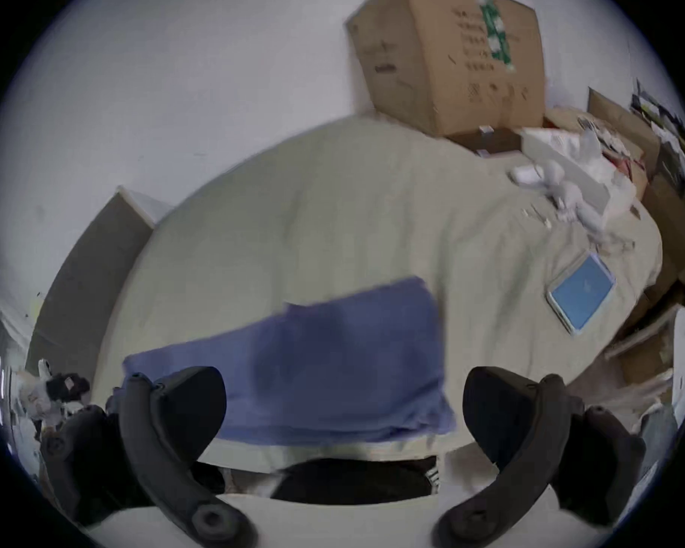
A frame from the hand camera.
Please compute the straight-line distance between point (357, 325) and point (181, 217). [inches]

39.9 inches

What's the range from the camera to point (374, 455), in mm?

172 millimeters

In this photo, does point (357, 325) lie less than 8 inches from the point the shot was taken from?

No

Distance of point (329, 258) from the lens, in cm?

34.1 centimeters

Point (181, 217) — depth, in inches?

31.7 inches

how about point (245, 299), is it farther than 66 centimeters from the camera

No

